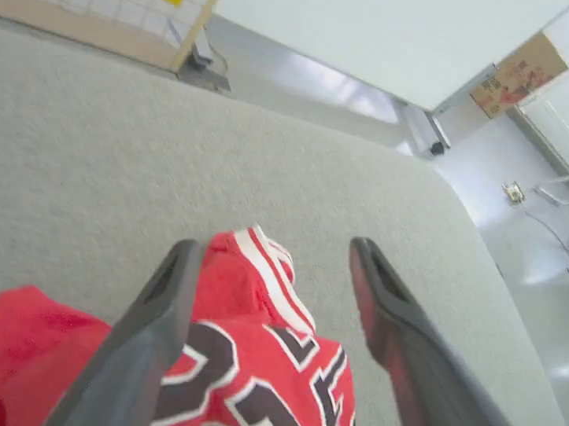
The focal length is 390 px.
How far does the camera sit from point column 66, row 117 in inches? 9.5 inches
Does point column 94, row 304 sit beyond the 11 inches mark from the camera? nope
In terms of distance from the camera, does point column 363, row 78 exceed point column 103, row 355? yep
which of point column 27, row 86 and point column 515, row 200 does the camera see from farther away point column 515, row 200
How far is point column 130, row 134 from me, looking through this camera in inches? 10.5 inches
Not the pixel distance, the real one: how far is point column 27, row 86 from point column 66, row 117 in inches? 1.2 inches
